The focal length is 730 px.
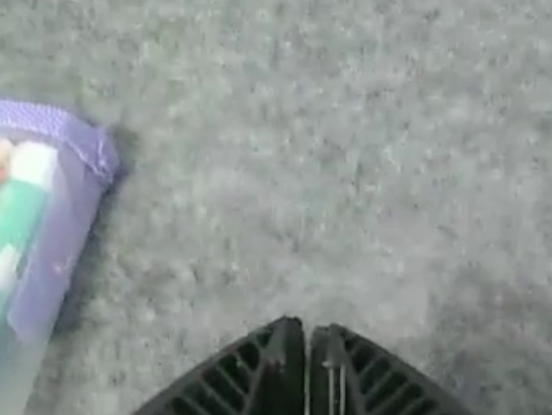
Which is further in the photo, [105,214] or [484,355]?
[105,214]

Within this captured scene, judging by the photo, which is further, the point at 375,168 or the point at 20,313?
the point at 375,168

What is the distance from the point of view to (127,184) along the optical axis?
0.755ft

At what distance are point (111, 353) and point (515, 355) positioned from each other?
0.363ft

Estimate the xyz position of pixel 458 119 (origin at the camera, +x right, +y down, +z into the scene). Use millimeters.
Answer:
(60, -29, 237)

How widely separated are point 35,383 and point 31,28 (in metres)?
0.12

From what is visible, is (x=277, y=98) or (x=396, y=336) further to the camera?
(x=277, y=98)

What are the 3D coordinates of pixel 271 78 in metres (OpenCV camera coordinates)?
(-0.002, -0.043, 0.247)

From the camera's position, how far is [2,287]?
0.660 feet

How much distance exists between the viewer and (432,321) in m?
0.20

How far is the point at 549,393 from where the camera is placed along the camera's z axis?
0.636 ft

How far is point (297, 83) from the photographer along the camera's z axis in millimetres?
245

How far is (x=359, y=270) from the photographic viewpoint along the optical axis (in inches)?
8.41

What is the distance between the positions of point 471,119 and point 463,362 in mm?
83

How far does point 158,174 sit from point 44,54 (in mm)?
61

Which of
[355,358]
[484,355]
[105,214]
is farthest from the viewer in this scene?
[105,214]

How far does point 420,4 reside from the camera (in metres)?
0.26

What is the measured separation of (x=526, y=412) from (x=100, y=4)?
19.2cm

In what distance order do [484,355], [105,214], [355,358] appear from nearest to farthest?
1. [355,358]
2. [484,355]
3. [105,214]

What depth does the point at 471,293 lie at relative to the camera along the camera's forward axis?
20.9cm

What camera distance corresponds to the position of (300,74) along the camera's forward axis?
24.7 cm

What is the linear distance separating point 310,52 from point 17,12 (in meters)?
0.10

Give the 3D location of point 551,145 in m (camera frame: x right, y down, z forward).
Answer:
(0.090, -0.020, 0.231)
